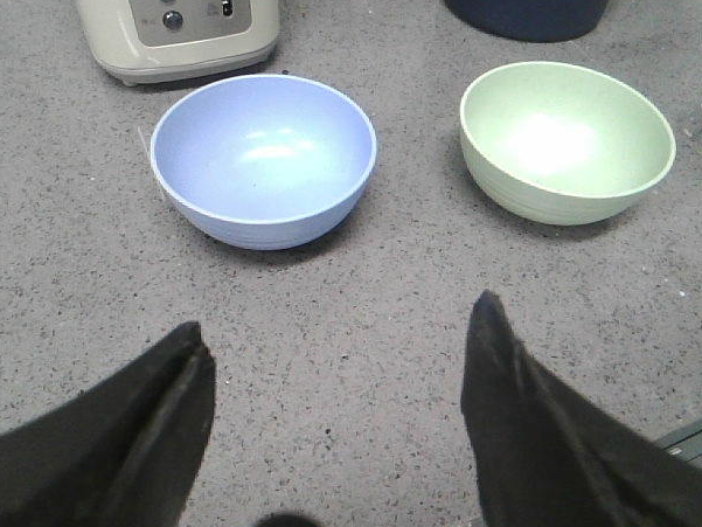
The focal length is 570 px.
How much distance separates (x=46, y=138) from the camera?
41.8cm

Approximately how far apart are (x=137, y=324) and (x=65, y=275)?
0.059m

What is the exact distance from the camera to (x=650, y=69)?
1.648 feet

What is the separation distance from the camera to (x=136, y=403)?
0.268 ft

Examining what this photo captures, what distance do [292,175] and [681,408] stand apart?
268 millimetres

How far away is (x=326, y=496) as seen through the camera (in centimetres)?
27.5

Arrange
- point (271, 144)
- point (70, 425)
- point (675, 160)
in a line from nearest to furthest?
point (70, 425) → point (271, 144) → point (675, 160)

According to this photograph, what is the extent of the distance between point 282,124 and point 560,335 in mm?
226

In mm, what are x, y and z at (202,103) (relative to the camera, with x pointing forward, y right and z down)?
(371, -97, -105)

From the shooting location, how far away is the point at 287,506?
271 mm

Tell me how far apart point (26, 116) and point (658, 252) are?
0.460 meters

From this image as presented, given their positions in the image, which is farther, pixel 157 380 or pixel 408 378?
pixel 408 378

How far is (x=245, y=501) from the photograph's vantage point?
0.892 feet

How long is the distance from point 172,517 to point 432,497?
204 mm

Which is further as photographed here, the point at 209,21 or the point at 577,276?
the point at 209,21

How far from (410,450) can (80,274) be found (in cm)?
21.8

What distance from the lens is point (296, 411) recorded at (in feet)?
0.981

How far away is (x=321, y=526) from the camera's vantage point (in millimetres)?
267

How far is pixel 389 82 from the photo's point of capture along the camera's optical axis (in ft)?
1.565

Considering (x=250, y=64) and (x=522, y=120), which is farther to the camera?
(x=250, y=64)

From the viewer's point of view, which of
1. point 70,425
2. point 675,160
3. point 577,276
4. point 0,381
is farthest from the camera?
point 675,160

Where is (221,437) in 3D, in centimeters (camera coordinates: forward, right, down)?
(28.9, -6.4, 8.6)

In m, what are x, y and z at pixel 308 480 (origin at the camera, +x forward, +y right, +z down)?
(0.278, -0.020, 0.103)
